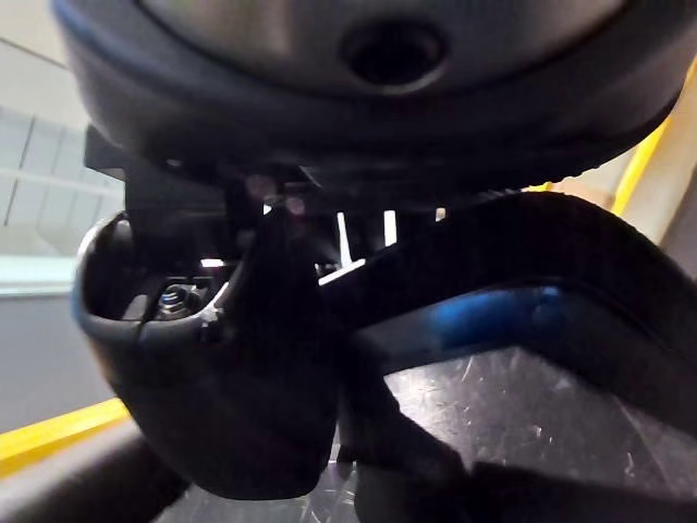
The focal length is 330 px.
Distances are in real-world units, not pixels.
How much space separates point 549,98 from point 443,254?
0.032 meters

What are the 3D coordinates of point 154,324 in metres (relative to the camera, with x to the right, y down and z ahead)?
(-0.027, 0.008, 0.044)

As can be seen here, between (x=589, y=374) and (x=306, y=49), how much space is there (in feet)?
0.225

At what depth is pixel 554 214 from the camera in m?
0.062

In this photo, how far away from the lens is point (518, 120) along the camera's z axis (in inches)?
1.67

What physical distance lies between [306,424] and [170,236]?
0.043 metres

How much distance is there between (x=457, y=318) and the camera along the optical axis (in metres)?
0.064

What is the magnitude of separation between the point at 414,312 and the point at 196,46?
0.058 meters

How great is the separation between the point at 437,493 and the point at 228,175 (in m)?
0.062

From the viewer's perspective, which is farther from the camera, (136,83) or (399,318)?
(399,318)

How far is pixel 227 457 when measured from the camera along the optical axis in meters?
0.057

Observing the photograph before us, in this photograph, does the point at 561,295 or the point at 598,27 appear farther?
the point at 561,295

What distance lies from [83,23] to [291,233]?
39 millimetres

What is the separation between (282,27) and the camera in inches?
1.79

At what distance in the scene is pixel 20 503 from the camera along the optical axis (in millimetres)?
70

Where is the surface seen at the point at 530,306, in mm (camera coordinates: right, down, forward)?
(32, 7, 61)

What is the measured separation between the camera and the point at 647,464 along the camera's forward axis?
0.046 metres

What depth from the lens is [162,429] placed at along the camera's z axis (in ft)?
0.151

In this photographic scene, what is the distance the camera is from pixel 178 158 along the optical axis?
4.9 centimetres

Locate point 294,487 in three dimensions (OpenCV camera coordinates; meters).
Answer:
(-0.012, 0.043, 0.064)

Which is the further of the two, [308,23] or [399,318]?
[399,318]
